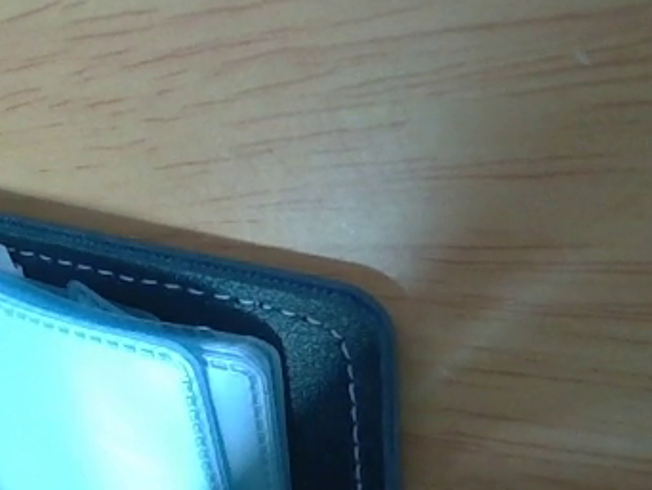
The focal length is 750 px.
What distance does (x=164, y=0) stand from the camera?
0.064 m

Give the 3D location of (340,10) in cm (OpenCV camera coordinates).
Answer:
(0.1, -1.7, 5.8)

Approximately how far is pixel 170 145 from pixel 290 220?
1.4 cm

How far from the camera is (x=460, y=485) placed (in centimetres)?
7.9

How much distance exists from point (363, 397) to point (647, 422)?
25 millimetres

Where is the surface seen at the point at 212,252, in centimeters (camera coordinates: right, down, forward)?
(-1.2, 0.1, 7.7)

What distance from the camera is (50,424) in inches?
3.83

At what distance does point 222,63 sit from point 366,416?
37mm

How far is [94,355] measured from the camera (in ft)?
0.275

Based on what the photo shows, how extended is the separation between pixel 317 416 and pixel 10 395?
0.154ft

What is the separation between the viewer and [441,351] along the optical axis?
70 millimetres

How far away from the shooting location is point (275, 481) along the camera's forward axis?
0.083 m

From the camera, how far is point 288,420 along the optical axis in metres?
0.080

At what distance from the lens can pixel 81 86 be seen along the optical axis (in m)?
0.074

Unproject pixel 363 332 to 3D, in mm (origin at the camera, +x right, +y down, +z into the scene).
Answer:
(3, 8, 71)

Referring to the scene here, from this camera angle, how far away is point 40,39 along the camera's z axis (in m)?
0.073

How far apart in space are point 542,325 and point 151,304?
4.1cm

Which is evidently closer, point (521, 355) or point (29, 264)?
point (521, 355)

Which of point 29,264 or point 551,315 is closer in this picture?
point 551,315
